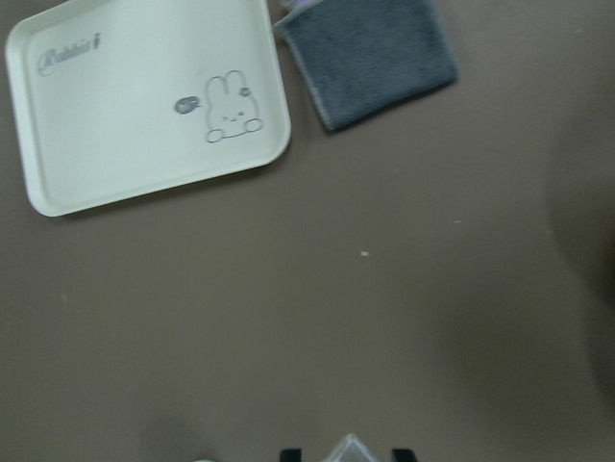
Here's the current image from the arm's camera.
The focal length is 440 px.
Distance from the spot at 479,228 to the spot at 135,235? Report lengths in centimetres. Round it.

33 cm.

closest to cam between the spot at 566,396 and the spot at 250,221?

The spot at 566,396.

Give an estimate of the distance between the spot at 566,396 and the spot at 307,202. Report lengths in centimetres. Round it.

26 cm.

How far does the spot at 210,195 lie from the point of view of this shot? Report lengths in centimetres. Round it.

43 cm.

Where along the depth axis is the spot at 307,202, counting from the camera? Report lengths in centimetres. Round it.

41 cm.

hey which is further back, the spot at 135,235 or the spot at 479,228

The spot at 135,235.

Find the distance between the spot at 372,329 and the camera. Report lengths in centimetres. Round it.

39 cm.

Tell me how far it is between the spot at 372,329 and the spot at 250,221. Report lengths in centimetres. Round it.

15 cm.

